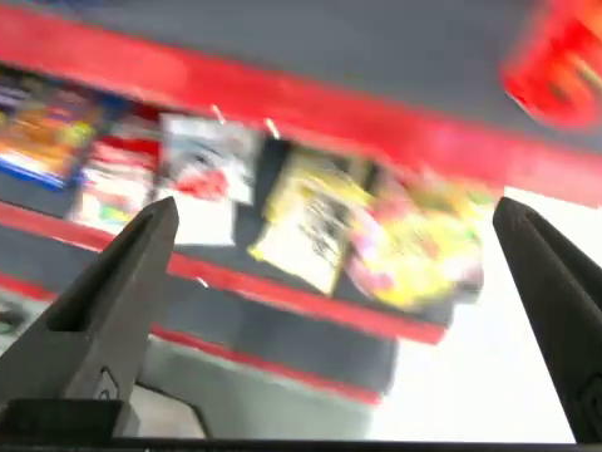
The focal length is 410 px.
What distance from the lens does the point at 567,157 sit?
268 millimetres

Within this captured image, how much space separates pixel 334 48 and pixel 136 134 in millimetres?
541

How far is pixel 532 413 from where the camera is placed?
104.4cm

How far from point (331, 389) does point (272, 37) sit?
33.51 inches

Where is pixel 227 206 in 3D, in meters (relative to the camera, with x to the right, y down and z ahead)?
(-0.118, -0.032, 0.676)

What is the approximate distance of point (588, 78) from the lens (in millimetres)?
243

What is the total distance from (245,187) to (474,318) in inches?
32.43

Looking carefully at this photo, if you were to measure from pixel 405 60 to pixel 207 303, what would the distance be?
85.1 cm

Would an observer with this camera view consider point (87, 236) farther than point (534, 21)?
Yes

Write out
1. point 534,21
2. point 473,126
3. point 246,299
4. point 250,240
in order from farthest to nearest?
1. point 246,299
2. point 250,240
3. point 534,21
4. point 473,126

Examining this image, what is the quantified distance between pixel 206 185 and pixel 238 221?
0.263 ft

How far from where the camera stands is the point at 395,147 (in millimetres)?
289

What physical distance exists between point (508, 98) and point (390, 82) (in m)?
0.082

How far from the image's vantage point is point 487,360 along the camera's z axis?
1105mm

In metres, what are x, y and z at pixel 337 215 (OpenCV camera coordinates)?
(0.063, -0.018, 0.693)

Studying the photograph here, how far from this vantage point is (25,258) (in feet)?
3.473

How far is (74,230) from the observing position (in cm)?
69.1

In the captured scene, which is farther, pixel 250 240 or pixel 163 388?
pixel 163 388

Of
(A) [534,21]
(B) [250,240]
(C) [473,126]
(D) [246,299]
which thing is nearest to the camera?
(C) [473,126]

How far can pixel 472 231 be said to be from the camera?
1.625 ft

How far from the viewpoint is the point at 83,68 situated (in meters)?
0.309

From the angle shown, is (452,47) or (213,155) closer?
(452,47)

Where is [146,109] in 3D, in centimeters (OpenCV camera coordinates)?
(-29.6, -22.3, 79.3)
